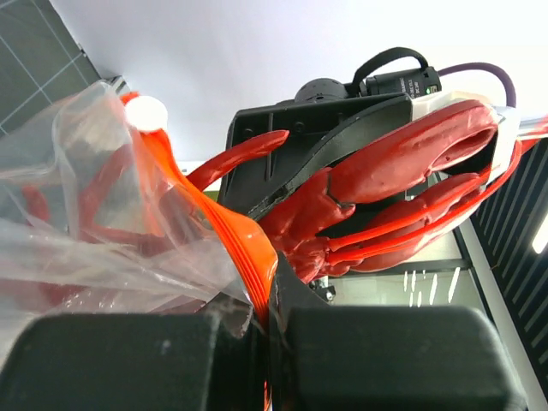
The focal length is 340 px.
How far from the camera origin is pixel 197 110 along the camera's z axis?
792 mm

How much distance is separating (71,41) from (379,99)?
0.649 metres

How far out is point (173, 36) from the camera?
0.652 meters

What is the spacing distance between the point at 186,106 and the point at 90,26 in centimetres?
23.5

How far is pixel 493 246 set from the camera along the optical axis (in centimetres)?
281.6

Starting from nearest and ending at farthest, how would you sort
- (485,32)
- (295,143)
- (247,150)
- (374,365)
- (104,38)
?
(374,365)
(247,150)
(295,143)
(485,32)
(104,38)

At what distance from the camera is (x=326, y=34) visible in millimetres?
626

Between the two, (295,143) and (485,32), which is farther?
(485,32)

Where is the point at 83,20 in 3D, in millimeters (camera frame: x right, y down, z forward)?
(-366, -356, 635)

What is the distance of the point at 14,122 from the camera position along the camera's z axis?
48.1 cm

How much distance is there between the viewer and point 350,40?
631 millimetres

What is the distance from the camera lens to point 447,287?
3066mm

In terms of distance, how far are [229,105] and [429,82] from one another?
573 millimetres

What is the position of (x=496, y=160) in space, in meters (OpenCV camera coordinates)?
(0.127, -0.027, 0.191)

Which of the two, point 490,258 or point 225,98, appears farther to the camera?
point 490,258

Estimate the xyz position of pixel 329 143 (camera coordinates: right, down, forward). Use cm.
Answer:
(2.8, -3.3, 17.1)

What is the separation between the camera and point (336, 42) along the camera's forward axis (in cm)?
63.6

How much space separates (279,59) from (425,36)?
0.275m

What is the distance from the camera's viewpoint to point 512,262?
2.614 m

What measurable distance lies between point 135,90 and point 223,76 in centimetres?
21.1

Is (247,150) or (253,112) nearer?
(247,150)

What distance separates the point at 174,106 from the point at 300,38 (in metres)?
0.334

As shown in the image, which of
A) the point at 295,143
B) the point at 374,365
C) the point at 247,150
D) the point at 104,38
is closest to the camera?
the point at 374,365
